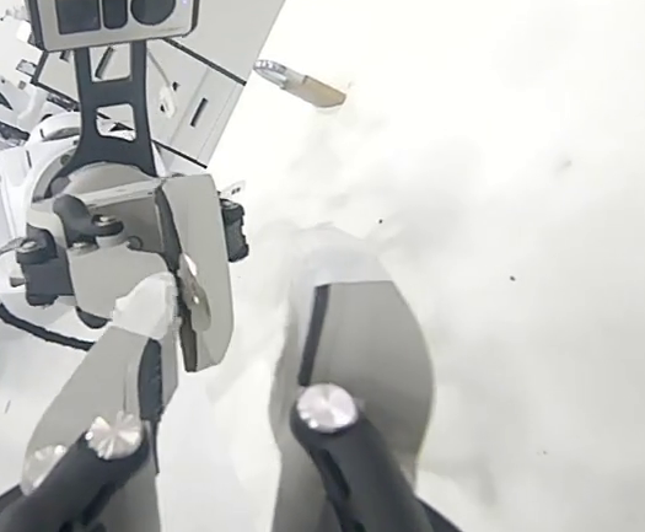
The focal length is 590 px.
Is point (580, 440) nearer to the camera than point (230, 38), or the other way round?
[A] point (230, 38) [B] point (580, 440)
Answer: B
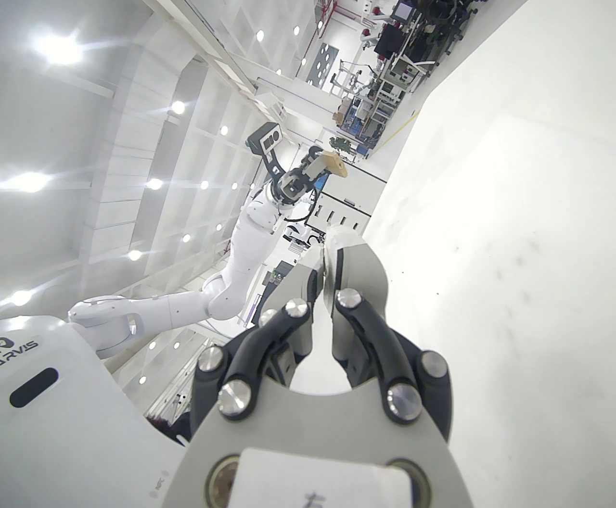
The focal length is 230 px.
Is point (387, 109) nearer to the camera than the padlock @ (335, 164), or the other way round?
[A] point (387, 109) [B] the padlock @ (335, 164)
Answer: B
